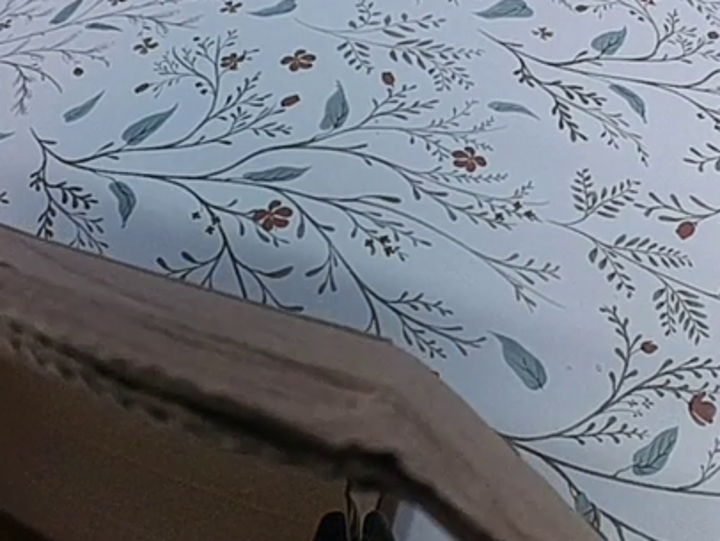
distance from camera to the surface at column 534, row 78 - 0.283 metres
the surface at column 109, row 492 camera distance - 0.193 metres
the surface at column 240, row 254 depth (from camera) - 0.243 metres
camera range gap the surface at column 534, row 6 over the surface at column 642, row 156 - 0.055 metres
range the surface at column 240, row 254 to the surface at column 75, row 38 - 0.200 metres
which nearer the surface at column 119, row 513 or the surface at column 75, row 38 - the surface at column 119, row 513
